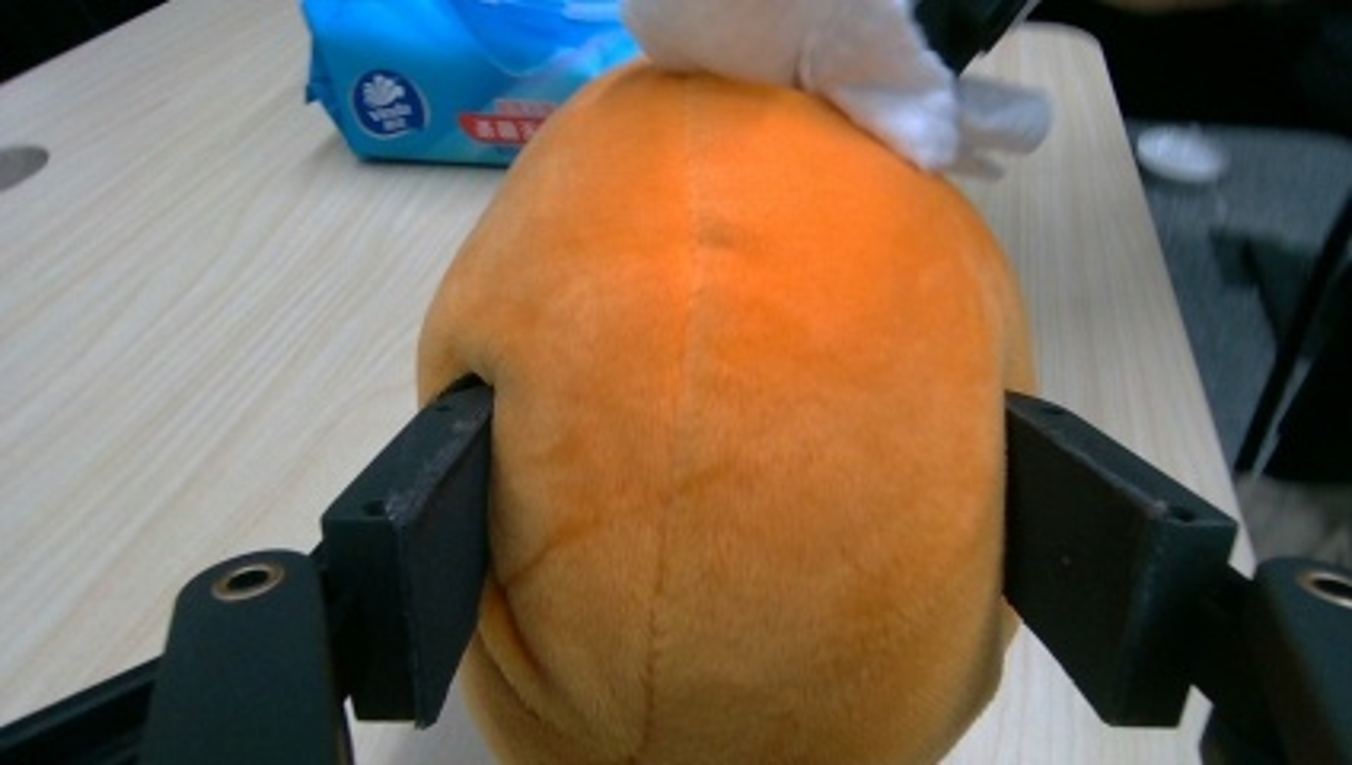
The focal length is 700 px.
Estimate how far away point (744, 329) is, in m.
0.071
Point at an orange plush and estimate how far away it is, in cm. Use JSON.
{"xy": [719, 415], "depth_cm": 6.9}
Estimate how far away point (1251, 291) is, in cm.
116.2
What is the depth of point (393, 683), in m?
0.067
